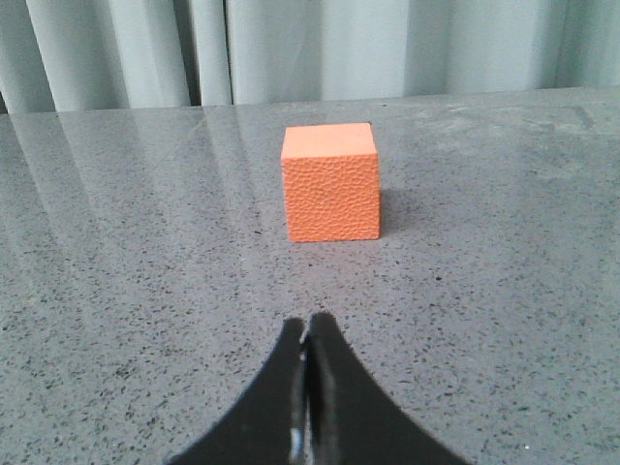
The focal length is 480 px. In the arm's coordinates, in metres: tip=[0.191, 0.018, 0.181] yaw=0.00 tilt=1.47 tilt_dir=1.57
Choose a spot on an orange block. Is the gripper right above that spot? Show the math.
Orange block: at (329, 194)
Where the gripper would land: below the image
Gap right in the image: about 0.007 m
Gap up in the image: about 0.182 m
Image right, in the arm's axes = (cos(yaw), sin(yaw)) = (cos(0.00), sin(0.00)) = (1.000, 0.000)
Image up, in the arm's axes = (-sin(yaw), cos(yaw)) = (0.000, 1.000)
Move = gap right * image right + gap up * image up = 0.007 * (1.000, 0.000) + 0.182 * (0.000, 1.000) = (0.007, 0.182) m
Target = tip + move = (0.191, 0.018) + (0.007, 0.182) = (0.198, 0.200) m
Length of the move = sqrt(0.007^2 + 0.182^2) = 0.182 m
Lined up (within 0.02 m)? 0.182 >= 0.02, so no
